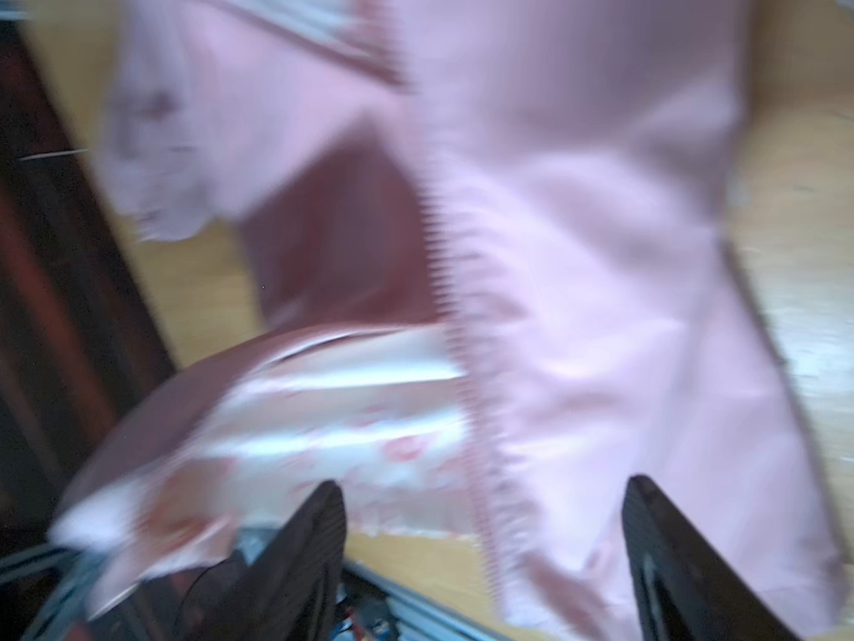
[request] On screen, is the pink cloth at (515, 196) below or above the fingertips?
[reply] above
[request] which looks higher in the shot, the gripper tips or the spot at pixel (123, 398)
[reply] the spot at pixel (123, 398)
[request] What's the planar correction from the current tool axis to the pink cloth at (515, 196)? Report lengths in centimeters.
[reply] 1.4cm right and 4.1cm up
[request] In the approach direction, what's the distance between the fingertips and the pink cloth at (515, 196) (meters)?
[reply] 0.074m
